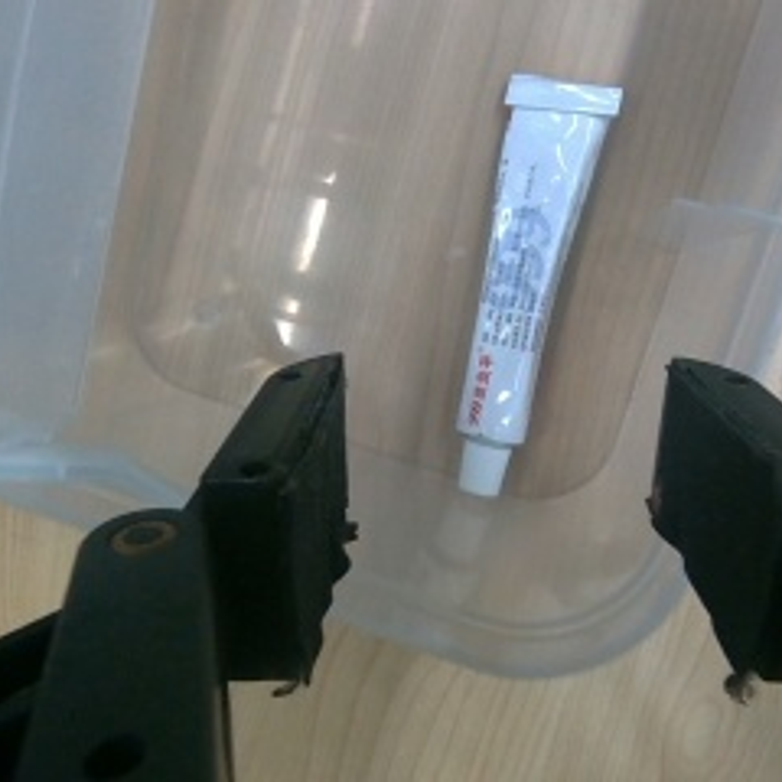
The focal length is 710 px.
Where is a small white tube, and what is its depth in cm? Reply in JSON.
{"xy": [562, 112], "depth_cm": 21.3}
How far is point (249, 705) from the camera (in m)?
0.270
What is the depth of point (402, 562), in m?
0.252
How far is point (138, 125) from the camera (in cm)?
24.3
